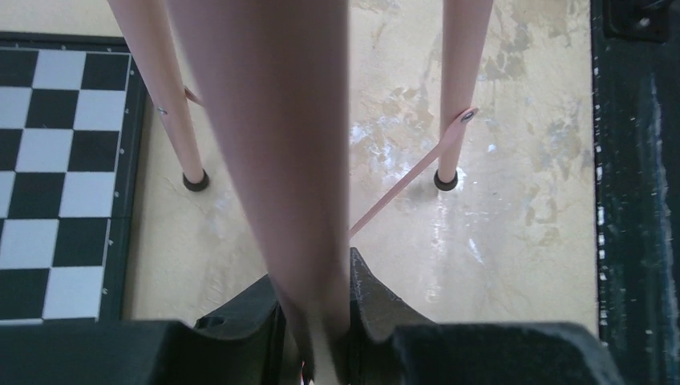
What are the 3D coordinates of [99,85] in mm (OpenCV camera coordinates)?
(-205, -91, 283)

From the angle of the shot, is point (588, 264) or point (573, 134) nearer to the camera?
point (588, 264)

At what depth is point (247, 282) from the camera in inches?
11.08

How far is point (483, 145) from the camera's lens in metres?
0.333

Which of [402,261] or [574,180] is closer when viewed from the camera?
[402,261]

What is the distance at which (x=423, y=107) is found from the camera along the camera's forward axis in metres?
0.335

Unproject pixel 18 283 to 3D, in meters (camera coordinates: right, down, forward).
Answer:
(-0.234, 0.063, 0.244)

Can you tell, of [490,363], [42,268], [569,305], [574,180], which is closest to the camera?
[490,363]

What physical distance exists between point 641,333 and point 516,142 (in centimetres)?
20.2

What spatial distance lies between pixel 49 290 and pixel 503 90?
42.7 centimetres

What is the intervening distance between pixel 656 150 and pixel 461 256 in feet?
0.779

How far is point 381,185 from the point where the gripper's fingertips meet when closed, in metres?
0.172

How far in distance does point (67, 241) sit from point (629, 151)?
0.510 meters

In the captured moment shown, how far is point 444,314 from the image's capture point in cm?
29.3

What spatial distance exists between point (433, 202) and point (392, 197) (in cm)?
3.9

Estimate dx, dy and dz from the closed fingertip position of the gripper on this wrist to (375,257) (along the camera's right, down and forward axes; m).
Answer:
(0.034, 0.029, 0.149)

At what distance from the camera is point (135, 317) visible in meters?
0.266

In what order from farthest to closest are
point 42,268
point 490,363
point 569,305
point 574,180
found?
point 574,180 > point 569,305 > point 42,268 > point 490,363

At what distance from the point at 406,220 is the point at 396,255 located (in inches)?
1.25

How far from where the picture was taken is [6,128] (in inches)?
10.50

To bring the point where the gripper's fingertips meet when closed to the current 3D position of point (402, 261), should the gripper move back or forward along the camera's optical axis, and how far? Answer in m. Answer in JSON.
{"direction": "forward", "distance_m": 0.151}

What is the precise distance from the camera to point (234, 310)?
0.080m

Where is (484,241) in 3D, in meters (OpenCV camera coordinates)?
(0.126, 0.042, 0.311)

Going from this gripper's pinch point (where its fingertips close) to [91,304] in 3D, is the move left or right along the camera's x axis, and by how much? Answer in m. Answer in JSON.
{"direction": "left", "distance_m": 0.177}

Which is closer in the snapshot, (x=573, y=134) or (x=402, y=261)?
(x=402, y=261)

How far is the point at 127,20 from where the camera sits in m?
0.142

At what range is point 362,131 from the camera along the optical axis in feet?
1.056
